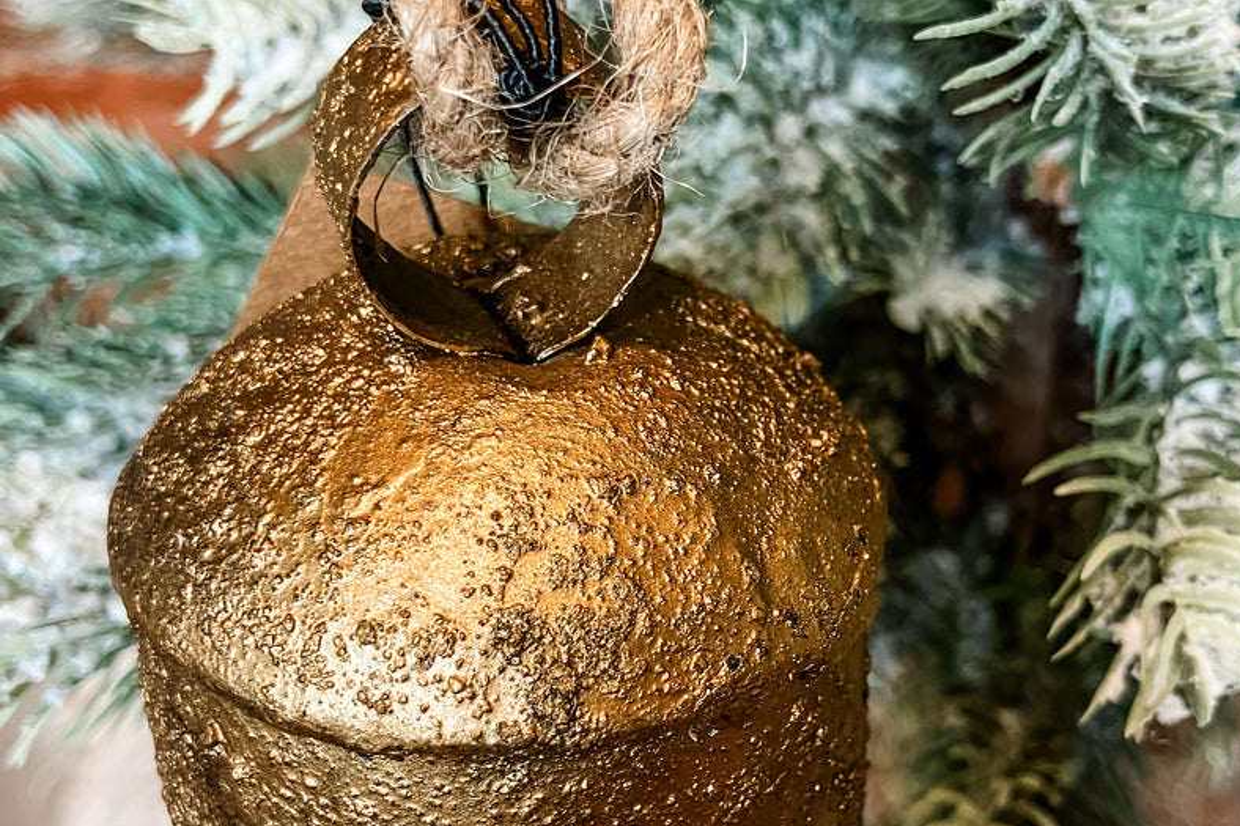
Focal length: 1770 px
Question: Depth-wise, which is further back, the spot at (623,757) or the spot at (274,59)?
Answer: The spot at (274,59)

Question: For this image, determine the depth of the antique brass bell near (507,708). Round it. Say it as you would aloud.
Answer: Seventeen centimetres

Question: i need the depth for the metal loop on bell near (438,299)
Round it. Say it as you would aloud.
Answer: Eighteen centimetres

